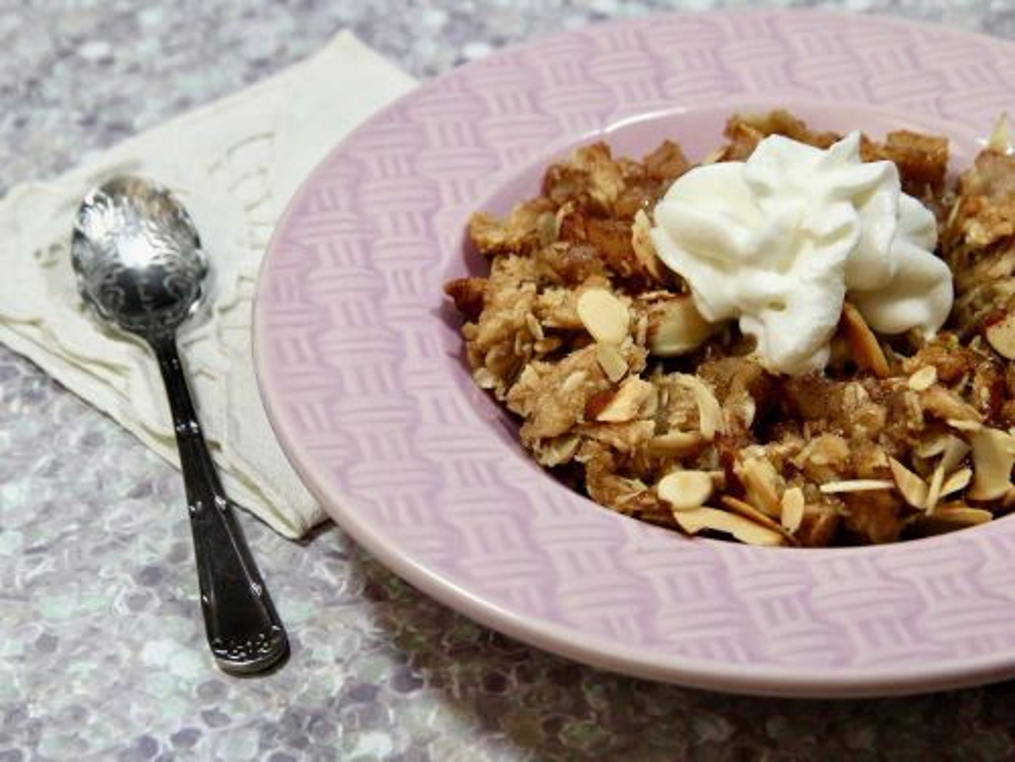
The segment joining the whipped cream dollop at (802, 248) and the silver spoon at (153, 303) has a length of 0.174 m.
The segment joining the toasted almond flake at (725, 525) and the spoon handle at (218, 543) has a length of 0.118 m.
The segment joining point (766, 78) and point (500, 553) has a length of 0.181 m.
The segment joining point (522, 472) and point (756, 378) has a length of 0.058 m.
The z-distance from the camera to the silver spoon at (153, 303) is 0.555 m.
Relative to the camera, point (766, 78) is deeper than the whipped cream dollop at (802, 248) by 0.080 m.
